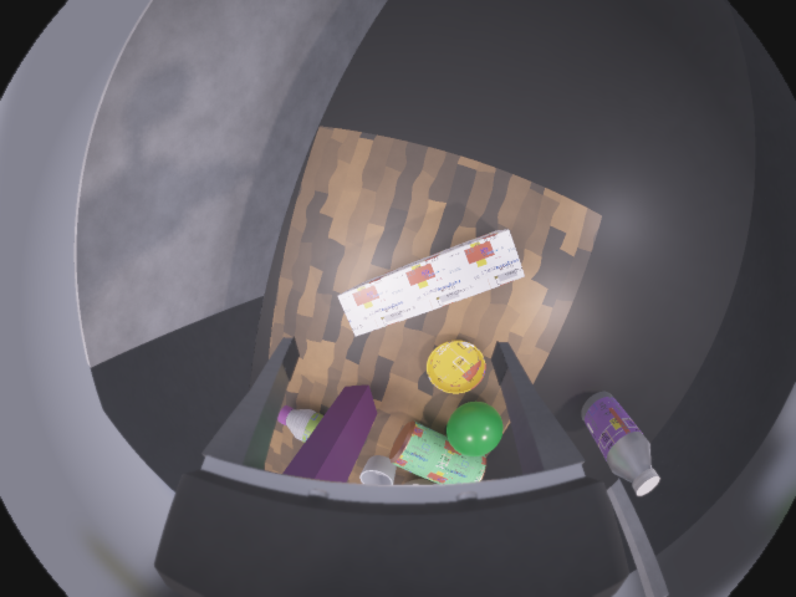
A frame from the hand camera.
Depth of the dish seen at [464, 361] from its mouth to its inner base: 0.012 m
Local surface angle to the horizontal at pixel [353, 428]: 90°
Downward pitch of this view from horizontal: 73°
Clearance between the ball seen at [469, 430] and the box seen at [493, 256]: 0.135 m
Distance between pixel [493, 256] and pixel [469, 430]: 0.191 m
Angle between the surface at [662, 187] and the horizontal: 0°
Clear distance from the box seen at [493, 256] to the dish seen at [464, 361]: 0.054 m
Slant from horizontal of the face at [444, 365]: 0°
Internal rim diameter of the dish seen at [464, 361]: 0.068 m
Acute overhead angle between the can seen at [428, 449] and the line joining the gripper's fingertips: 26°
